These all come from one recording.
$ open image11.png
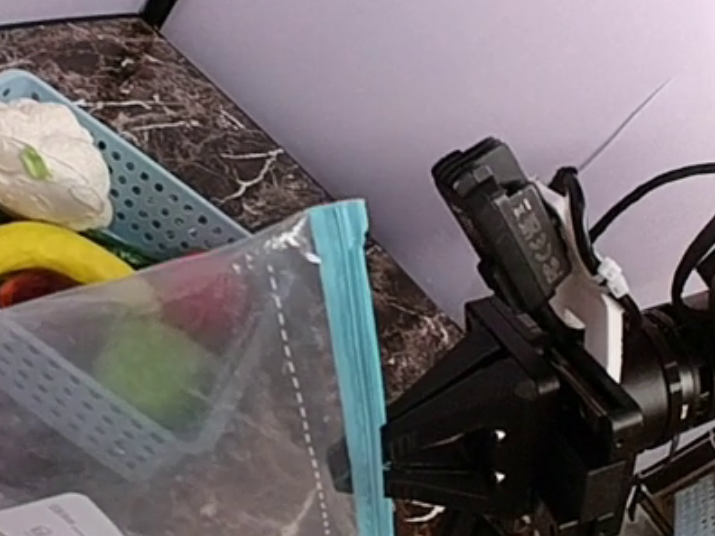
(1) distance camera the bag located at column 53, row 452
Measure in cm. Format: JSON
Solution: {"value_cm": 18.2}
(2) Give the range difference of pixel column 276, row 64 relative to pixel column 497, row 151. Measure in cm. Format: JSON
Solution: {"value_cm": 65.4}
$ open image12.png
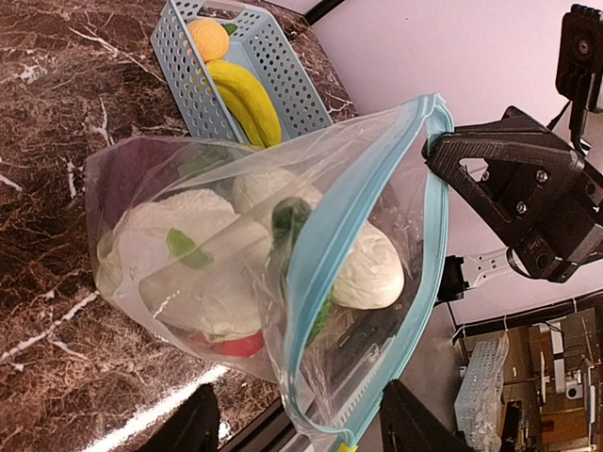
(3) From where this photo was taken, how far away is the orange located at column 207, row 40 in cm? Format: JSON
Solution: {"value_cm": 36.4}
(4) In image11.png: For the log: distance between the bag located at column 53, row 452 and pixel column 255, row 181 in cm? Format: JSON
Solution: {"value_cm": 55.1}
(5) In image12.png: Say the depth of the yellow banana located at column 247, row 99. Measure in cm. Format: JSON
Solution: {"value_cm": 39.8}
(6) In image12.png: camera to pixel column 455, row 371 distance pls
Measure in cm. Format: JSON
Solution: {"value_cm": 75.6}
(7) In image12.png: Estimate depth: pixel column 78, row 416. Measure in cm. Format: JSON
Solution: {"value_cm": 20.4}
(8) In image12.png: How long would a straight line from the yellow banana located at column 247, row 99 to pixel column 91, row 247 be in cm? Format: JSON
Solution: {"value_cm": 26.3}
